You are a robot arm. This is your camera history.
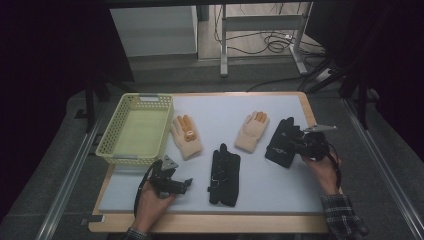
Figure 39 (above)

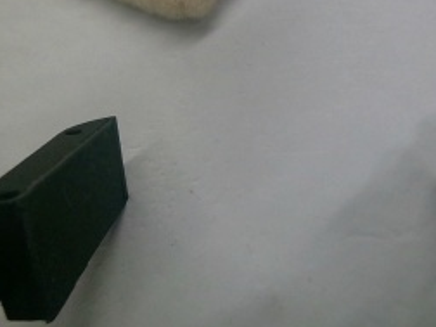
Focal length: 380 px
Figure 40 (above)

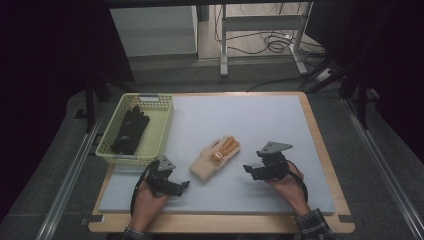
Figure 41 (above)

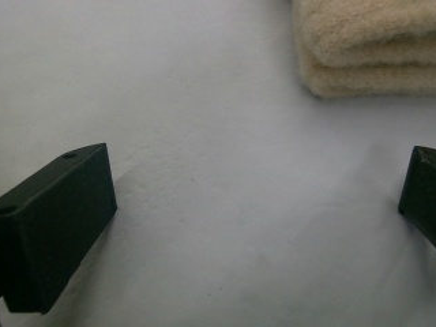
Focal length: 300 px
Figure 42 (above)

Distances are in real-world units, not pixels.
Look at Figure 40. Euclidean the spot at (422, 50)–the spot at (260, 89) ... 2.2 inches.
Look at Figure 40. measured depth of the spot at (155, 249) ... 3.8 inches.
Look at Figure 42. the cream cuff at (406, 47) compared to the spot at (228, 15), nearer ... The cream cuff at (406, 47).
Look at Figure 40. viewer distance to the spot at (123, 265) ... 3.7 inches.
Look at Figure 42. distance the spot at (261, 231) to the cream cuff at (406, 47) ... 2.9 inches.
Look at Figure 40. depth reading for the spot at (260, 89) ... 4.4 inches.
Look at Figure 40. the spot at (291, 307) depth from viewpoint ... 3.5 inches.
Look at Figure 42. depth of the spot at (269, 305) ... 3.3 inches.
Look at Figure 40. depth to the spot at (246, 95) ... 4.4 inches.
